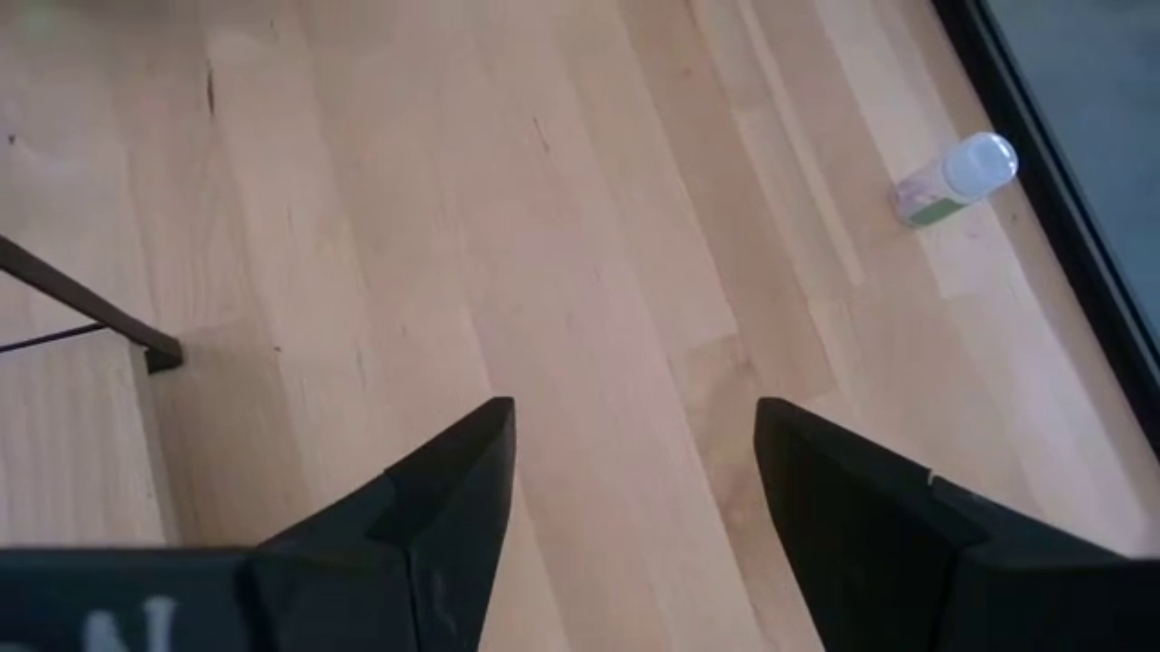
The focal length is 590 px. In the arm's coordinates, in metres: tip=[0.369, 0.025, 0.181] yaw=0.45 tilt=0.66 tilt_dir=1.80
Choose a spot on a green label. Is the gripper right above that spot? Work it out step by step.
Green label: pixel (937, 210)
Going straight down, the gripper lands at: (535, 473)
Gap right in the picture ≈ 0.235 m
Gap up in the picture ≈ 0.154 m
Picture right, in the arm's axes = (cos(yaw), sin(yaw)) = (cos(0.45), sin(0.45)) = (0.900, 0.435)
Picture up, in the arm's axes = (-sin(yaw), cos(yaw)) = (-0.435, 0.900)
Move = gap right × picture right + gap up × picture up = 0.235 × (0.900, 0.435) + 0.154 × (-0.435, 0.900) = (0.145, 0.241) m
Target = tip + move = (0.369, 0.025) + (0.145, 0.241) = (0.514, 0.266) m
Length of the move = √(0.145² + 0.241²) = 0.281 m
Lined up (within 0.02 m)? 0.281 ≥ 0.02, so no
